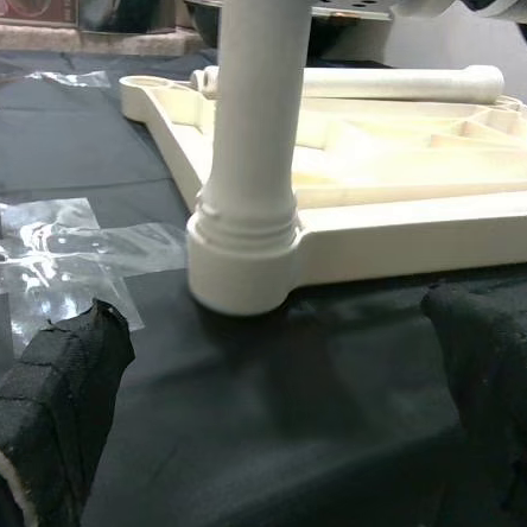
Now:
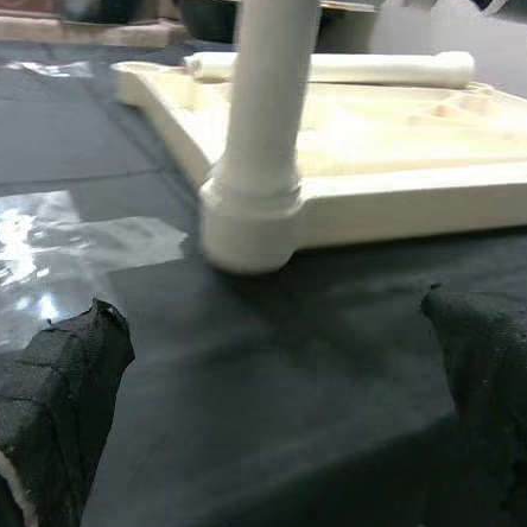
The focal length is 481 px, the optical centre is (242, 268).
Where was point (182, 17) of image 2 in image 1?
[197, 26]
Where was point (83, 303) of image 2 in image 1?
hidden
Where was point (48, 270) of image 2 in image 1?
[68, 274]
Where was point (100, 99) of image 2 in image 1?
[118, 107]
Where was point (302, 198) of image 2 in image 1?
moved
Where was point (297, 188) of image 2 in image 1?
moved
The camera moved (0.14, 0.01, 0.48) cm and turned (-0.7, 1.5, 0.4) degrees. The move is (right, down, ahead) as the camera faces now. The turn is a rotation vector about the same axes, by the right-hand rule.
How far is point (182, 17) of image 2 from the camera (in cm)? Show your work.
Match in image 1: (197, 26)
Lens distortion: small
With the camera's turn undone = (197, 26) rotated by (0.7, -1.5, -0.4) degrees = (182, 18)
Disparity in y = 18 - 17 = 1 px, too small to triangulate
Depth ≈ 95.1 cm
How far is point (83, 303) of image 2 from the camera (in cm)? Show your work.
Match in image 1: hidden, so can't triangulate
Depth ≈ 20.6 cm
